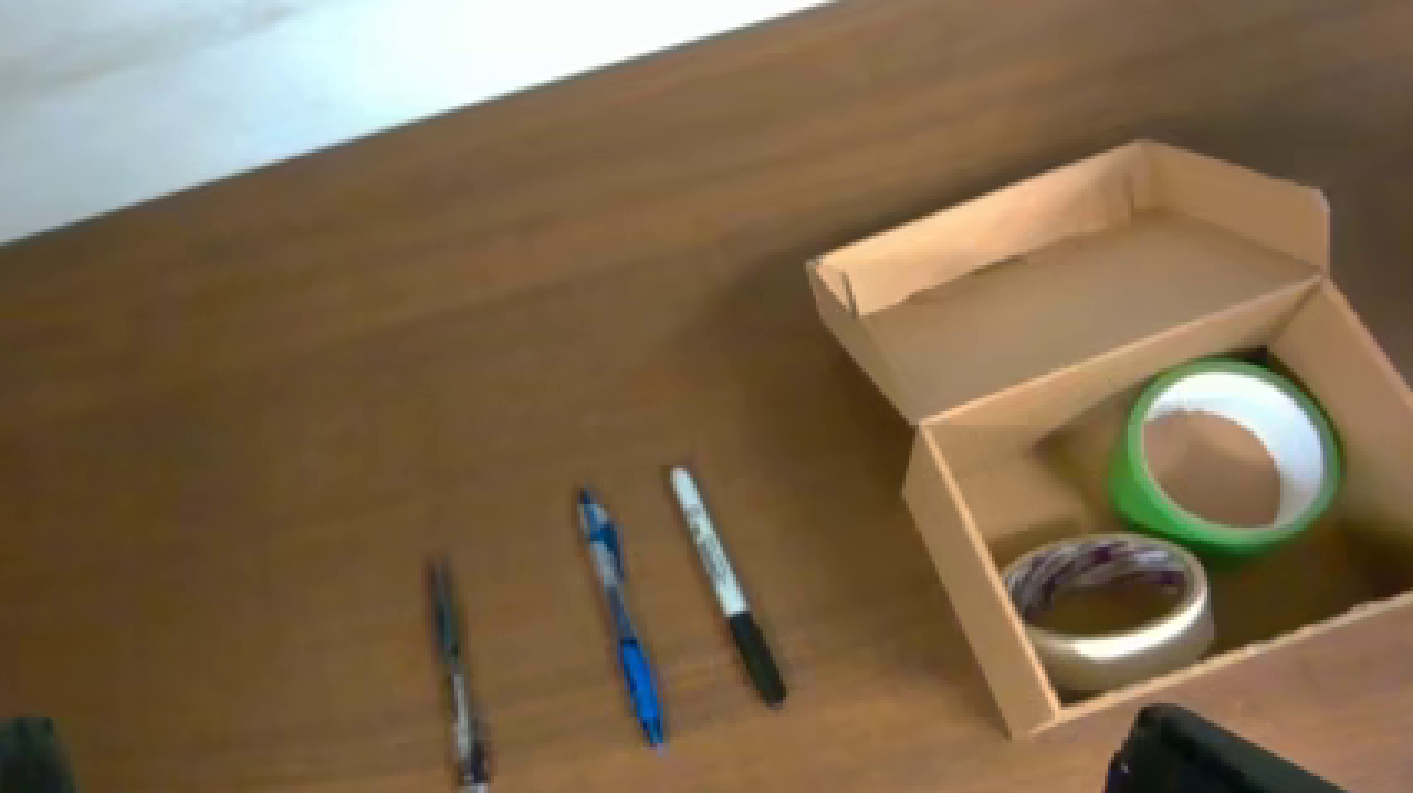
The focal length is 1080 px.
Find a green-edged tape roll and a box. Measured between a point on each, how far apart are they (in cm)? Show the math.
Green-edged tape roll: at (1235, 389), depth ≈ 52.0 cm
Box: at (1129, 267), depth ≈ 54.3 cm
Difference across the image ≈ 7.4 cm
Depth difference = 54.3 − 52.0 = 2.3 cm
Straight-line distance = √(difference across the image² + depth difference²) = √(7.4² + 2.3²) = 7.7 cm
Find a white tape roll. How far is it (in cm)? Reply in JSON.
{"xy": [1102, 562], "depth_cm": 51.8}
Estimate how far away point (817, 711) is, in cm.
53.6
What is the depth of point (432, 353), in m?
0.66
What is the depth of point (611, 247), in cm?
66.5
